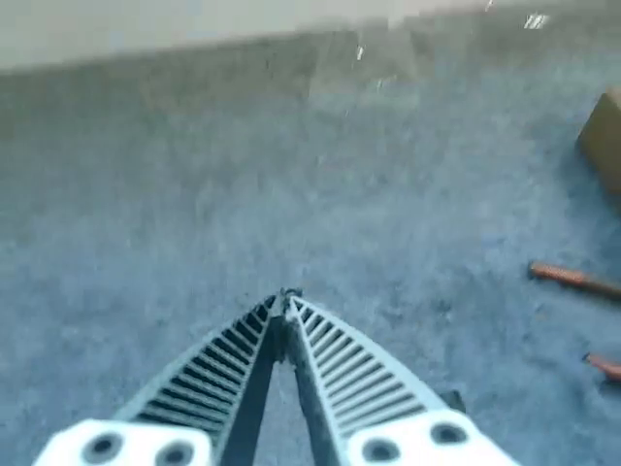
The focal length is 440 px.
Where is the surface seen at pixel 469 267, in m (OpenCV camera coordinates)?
(0.100, 0.022, 0.276)

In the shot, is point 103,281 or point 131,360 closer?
point 131,360

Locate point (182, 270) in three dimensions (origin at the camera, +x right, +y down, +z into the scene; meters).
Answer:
(-0.087, 0.026, 0.299)

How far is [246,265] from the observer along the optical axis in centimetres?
29.5

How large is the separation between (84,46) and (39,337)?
1.026 ft

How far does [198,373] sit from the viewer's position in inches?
3.56

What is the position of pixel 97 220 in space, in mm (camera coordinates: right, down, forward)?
(-162, -9, 334)

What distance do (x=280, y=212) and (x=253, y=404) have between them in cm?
22.6

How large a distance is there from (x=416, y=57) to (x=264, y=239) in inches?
9.03

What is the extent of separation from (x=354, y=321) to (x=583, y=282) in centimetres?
13.5

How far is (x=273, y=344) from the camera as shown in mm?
118

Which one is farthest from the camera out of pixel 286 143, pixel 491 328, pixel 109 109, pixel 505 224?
pixel 109 109

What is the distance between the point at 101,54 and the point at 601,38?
0.484m

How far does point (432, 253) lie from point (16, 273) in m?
0.293

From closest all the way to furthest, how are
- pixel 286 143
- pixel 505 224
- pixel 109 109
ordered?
pixel 505 224, pixel 286 143, pixel 109 109

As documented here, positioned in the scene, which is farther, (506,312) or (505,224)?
(505,224)

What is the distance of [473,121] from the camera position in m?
0.348

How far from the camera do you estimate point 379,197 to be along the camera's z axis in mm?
316

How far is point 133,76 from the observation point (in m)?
0.439

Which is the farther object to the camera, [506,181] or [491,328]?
[506,181]

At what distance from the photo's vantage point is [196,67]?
43.5 centimetres

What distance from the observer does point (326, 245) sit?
0.297 meters

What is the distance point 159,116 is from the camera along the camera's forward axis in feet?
1.303
